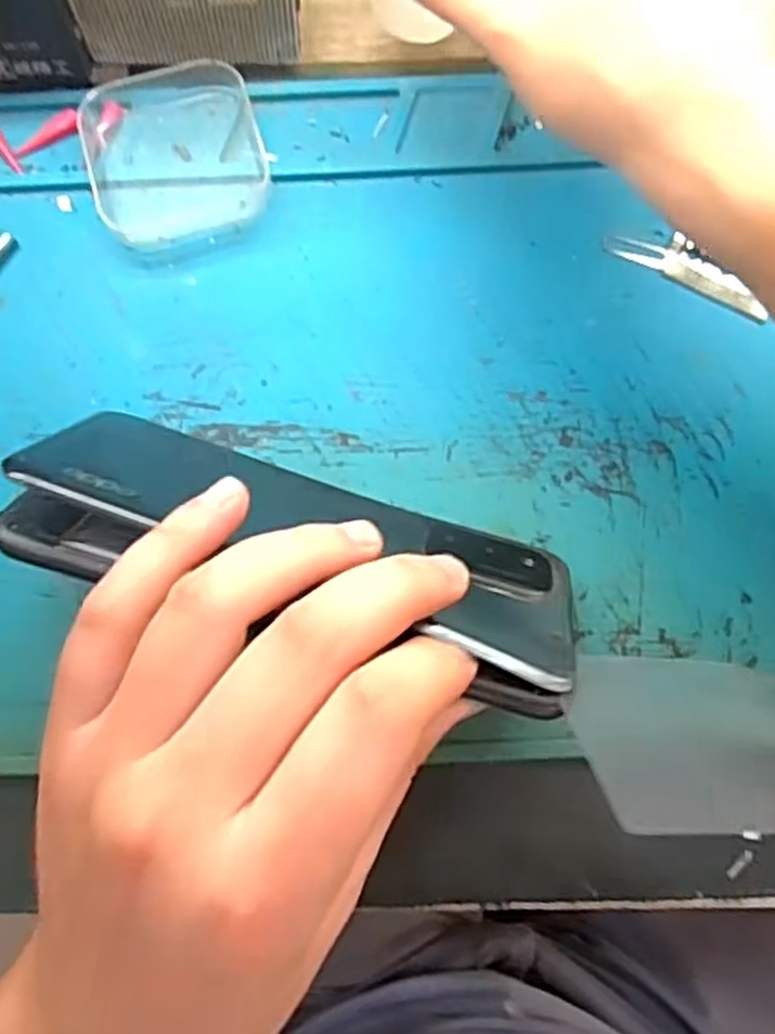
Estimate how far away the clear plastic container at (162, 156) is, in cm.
30.3
